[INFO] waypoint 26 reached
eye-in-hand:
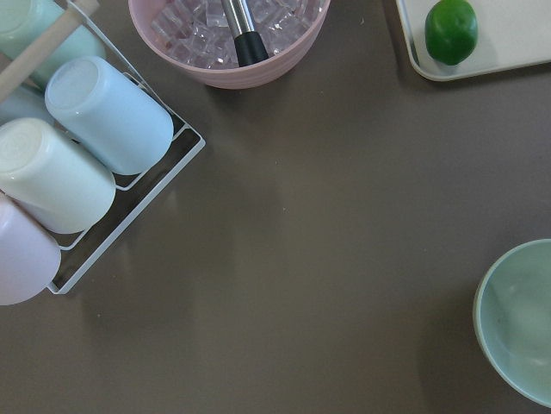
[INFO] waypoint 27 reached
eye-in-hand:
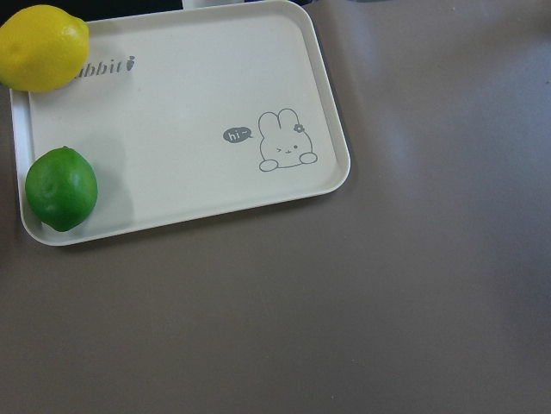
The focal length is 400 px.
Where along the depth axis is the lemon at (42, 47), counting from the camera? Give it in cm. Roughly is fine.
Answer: About 35 cm.
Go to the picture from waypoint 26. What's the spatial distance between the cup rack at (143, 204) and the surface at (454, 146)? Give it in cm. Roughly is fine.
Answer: About 33 cm.
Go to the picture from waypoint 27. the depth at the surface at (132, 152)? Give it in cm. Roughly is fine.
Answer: About 39 cm.
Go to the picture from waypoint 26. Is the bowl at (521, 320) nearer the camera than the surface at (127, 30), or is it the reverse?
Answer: The bowl at (521, 320).
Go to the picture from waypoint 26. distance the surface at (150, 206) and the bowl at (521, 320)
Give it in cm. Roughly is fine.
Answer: About 38 cm.
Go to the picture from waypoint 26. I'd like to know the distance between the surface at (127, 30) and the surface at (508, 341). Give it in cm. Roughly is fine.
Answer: About 53 cm.
